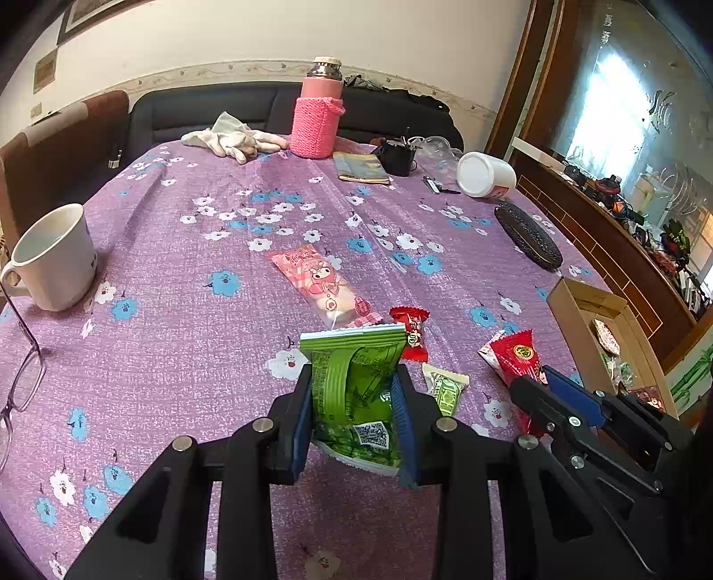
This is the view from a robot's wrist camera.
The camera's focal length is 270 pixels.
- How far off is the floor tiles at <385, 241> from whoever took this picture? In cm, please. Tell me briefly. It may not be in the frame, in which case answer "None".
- None
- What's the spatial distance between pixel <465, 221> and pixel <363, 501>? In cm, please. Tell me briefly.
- Straight line: 37.3 cm.
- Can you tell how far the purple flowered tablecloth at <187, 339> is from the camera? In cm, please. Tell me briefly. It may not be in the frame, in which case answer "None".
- Its depth is about 15.8 cm.
